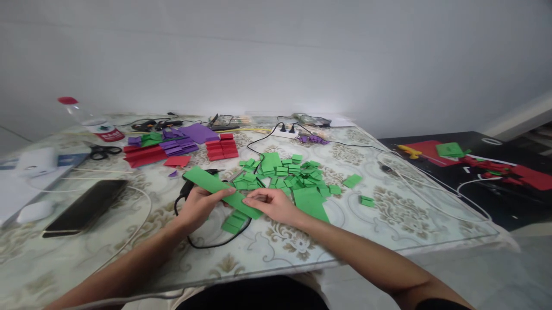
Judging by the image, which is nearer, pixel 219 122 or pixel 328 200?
pixel 328 200

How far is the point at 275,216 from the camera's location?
10.69 inches

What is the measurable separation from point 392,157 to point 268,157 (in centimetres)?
54.4

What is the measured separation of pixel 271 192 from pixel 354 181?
1.077ft

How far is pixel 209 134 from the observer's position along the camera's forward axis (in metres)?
0.62

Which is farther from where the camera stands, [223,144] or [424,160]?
[424,160]

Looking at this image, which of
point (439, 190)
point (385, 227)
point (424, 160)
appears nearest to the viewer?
point (385, 227)

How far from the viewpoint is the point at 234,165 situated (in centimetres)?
49.5

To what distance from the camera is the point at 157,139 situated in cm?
53.0

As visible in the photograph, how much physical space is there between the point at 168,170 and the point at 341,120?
91.2 cm

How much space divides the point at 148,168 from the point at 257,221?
0.42 m

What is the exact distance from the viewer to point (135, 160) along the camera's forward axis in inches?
18.23

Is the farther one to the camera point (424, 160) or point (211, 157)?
point (424, 160)

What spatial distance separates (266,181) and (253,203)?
157 mm

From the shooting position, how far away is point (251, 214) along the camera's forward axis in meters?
0.31

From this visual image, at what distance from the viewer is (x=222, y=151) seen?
0.51 metres

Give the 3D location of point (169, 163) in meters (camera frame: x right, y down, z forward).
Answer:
(-0.342, 0.043, 0.470)

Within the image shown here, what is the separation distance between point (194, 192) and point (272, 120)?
26.63 inches

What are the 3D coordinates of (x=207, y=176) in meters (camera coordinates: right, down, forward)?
(-0.136, 0.065, 0.301)

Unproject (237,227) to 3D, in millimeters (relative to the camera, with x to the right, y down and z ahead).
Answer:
(-75, 229, 321)

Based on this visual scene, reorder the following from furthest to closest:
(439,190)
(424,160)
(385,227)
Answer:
(424,160) → (439,190) → (385,227)

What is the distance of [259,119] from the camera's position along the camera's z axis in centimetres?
81.7

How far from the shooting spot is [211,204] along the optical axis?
271 mm
